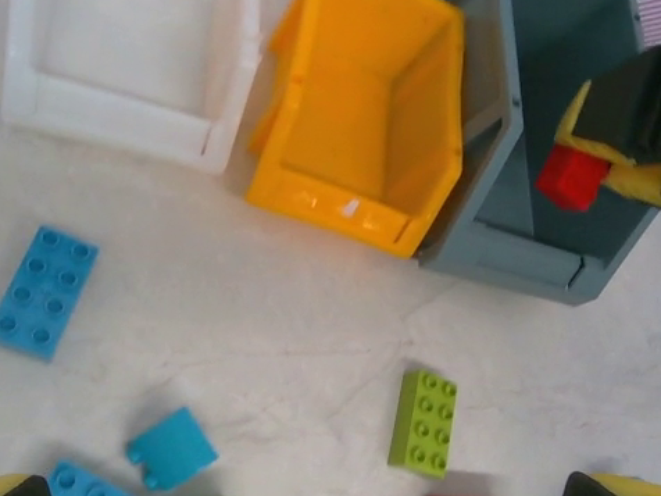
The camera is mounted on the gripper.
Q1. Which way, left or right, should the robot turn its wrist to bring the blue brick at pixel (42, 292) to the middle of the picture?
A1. left

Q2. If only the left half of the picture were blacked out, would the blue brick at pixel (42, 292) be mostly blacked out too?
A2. yes

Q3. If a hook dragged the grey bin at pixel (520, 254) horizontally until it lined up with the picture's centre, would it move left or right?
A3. left

